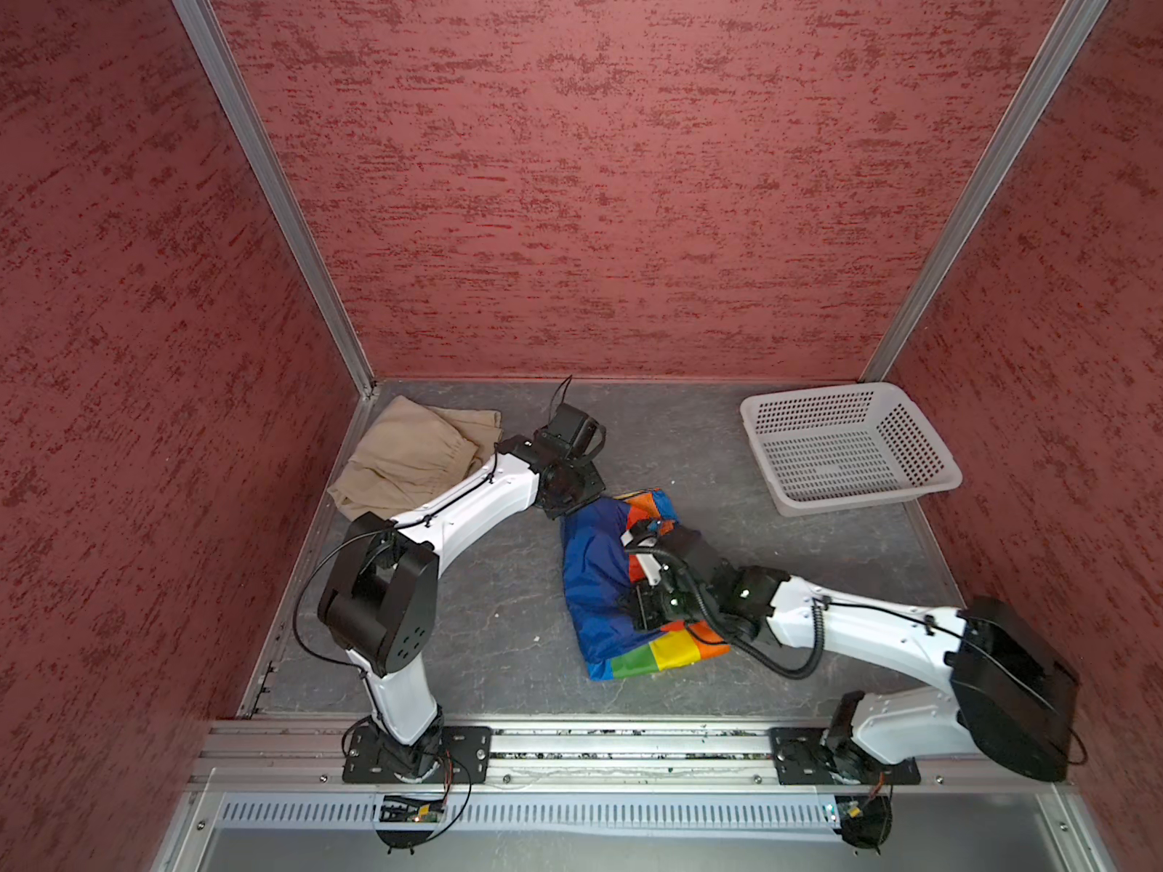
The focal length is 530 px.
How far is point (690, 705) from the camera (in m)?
0.80
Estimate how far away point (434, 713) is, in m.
0.66
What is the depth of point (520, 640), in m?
0.86
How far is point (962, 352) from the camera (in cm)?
97.0
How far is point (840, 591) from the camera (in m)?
0.55
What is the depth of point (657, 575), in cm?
74.7
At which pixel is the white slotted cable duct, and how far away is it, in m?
(817, 809), 0.718 m
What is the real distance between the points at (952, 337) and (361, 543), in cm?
107.6
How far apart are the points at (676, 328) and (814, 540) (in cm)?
51.7
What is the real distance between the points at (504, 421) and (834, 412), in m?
0.71
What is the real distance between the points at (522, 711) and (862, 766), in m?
0.46
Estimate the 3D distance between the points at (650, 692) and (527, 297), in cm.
77.0
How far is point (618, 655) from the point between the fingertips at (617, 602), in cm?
7.9
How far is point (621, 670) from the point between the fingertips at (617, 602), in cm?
9.9
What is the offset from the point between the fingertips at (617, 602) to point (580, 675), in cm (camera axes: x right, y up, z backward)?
-5.8, -11.8, -1.2
